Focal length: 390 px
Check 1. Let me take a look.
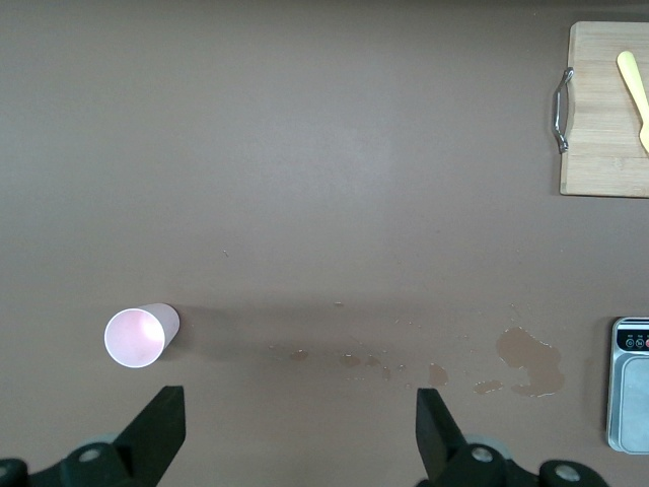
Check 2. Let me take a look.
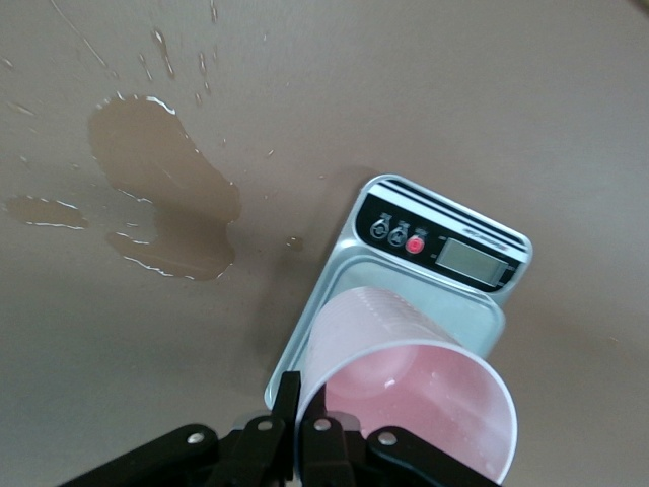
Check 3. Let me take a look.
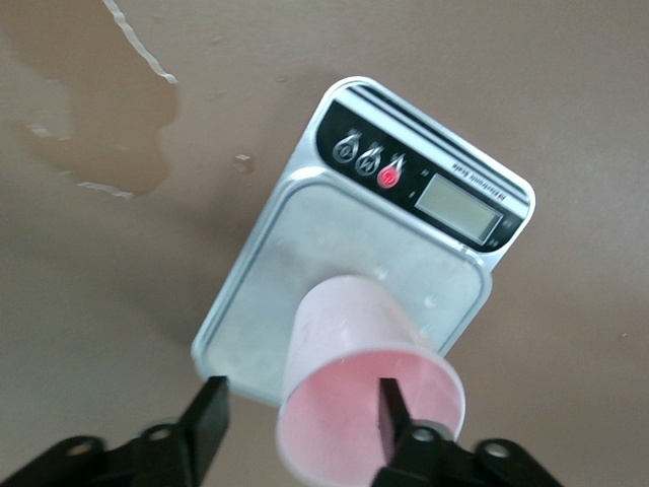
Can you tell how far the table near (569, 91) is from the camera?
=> 0.237 meters
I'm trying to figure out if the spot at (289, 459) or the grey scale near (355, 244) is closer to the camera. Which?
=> the spot at (289, 459)
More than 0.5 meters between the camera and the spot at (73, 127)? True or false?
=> false
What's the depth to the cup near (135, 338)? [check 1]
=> 0.547 meters
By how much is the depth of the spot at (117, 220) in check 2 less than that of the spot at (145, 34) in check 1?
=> 0.287 meters
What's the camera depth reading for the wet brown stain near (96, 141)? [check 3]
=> 0.220 meters
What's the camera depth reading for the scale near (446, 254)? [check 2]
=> 0.282 meters
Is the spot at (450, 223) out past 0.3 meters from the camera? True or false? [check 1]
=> true
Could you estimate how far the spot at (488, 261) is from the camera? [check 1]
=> 0.577 meters
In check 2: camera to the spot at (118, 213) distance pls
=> 0.255 meters
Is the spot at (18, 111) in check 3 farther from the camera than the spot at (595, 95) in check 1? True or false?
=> false
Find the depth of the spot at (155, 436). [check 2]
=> 0.324 meters
